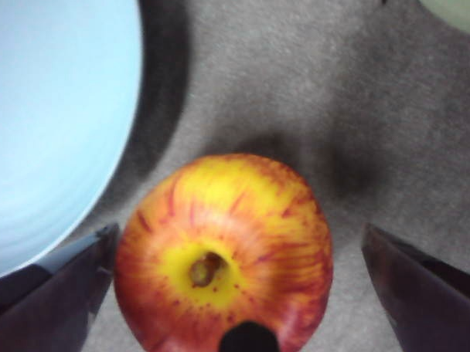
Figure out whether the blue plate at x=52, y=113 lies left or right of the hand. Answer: Left
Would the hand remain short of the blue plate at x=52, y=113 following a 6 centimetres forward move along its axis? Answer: No
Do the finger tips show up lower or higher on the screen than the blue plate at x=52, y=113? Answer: Lower
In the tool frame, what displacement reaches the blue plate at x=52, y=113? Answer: 9.0 centimetres to the left, 3.6 centimetres up, 4.8 centimetres forward
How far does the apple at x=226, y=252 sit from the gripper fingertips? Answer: 3.8 centimetres
